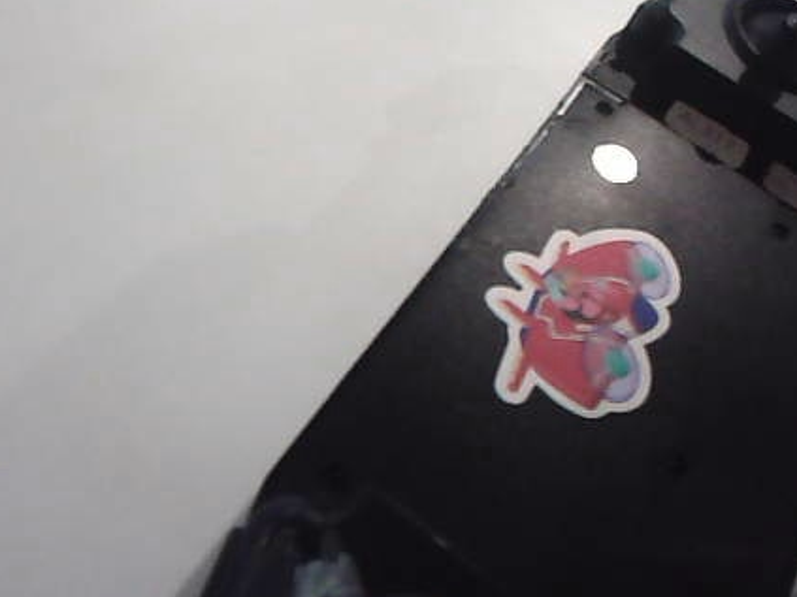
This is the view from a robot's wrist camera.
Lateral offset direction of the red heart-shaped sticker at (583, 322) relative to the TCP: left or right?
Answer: Right.
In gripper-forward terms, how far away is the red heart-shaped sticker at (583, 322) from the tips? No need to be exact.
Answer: Roughly 6 centimeters.
